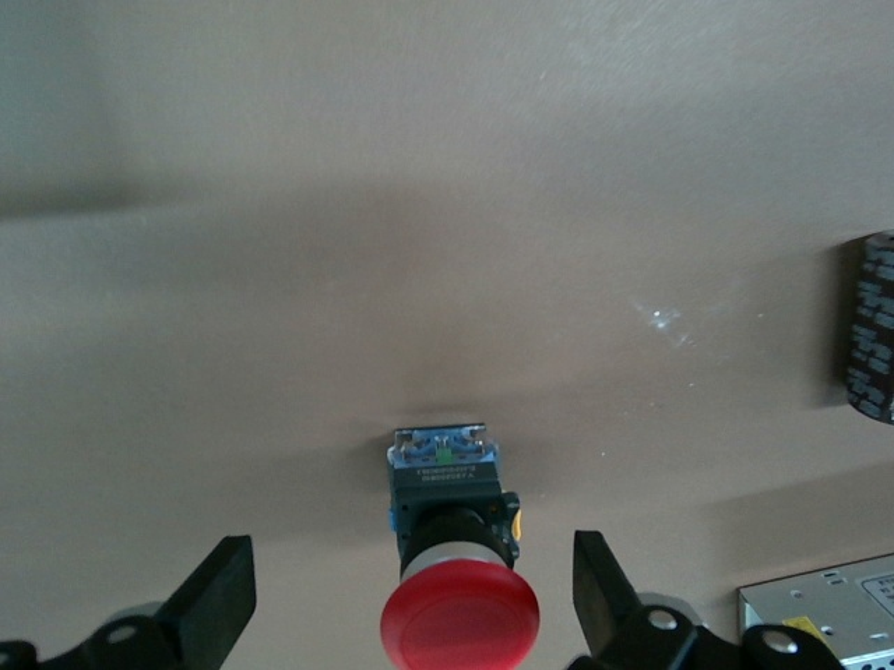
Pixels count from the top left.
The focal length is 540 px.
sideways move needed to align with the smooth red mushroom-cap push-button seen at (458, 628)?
Right by 1.2 centimetres.
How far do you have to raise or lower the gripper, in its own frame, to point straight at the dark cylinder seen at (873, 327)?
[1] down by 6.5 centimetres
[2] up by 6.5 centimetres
2
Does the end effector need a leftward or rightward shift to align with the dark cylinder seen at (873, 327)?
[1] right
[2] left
1
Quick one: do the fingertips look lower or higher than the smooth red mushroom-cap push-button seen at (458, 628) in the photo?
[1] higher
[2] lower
1
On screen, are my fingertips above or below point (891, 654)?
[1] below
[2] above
2
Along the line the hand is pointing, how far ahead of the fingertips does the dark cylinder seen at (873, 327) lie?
2.2 centimetres.
